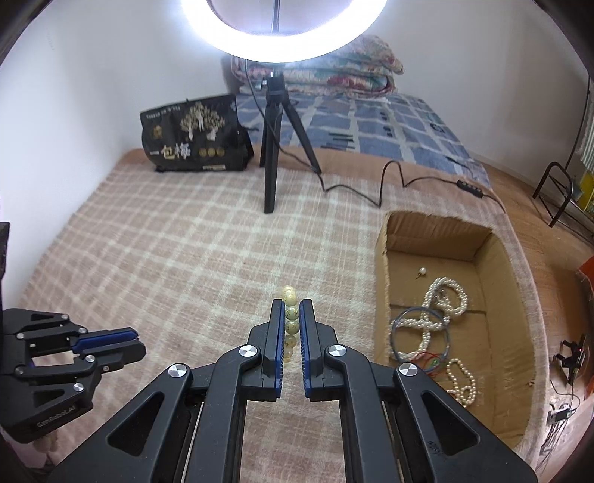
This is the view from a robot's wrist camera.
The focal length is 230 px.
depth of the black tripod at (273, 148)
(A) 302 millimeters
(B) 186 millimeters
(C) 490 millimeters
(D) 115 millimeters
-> (A)
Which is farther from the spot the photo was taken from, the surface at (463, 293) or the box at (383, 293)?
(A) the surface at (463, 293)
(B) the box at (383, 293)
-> (A)
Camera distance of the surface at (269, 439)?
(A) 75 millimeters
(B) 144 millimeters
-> (B)
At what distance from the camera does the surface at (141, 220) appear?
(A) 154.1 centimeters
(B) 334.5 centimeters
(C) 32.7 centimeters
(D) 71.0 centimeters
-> (C)
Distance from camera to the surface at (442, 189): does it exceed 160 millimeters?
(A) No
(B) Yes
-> (B)
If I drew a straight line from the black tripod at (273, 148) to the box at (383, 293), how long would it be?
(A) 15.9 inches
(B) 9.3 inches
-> (B)
